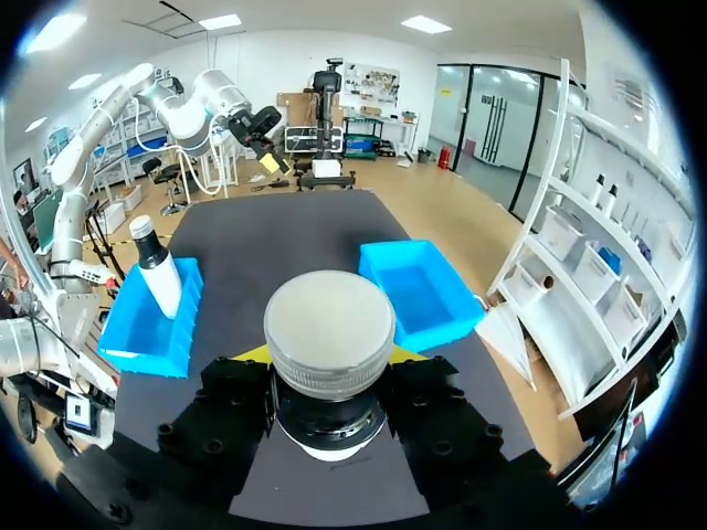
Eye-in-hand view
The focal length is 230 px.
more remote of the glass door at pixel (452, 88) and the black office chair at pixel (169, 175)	glass door
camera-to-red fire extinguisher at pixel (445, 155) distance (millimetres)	3834
